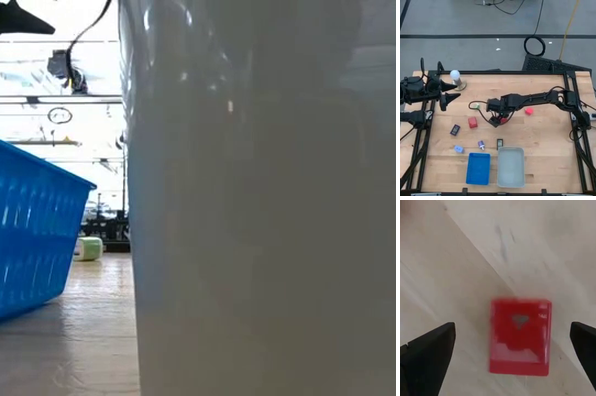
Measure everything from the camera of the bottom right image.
The forward offset of the red block seen at column 519, row 335 from the gripper's fingertips along the tool axis is 1.6 cm.
The alignment correction needed for the red block seen at column 519, row 335 in the gripper frame is 0.7 cm right and 1.6 cm down.
